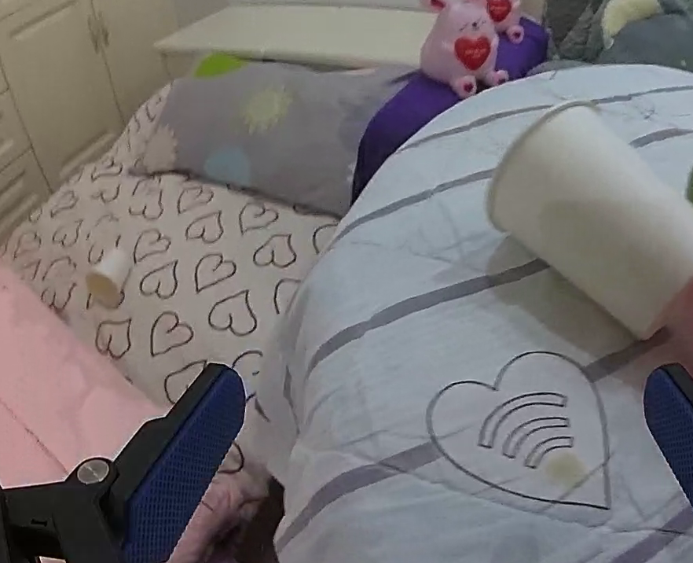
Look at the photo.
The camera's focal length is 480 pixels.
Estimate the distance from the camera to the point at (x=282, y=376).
28.6 centimetres
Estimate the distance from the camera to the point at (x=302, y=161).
90.7 centimetres
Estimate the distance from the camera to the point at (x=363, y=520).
14.8 centimetres
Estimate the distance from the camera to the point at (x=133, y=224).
97.0 centimetres
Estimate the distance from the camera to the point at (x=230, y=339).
73.7 centimetres
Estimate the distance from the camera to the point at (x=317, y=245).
84.2 centimetres
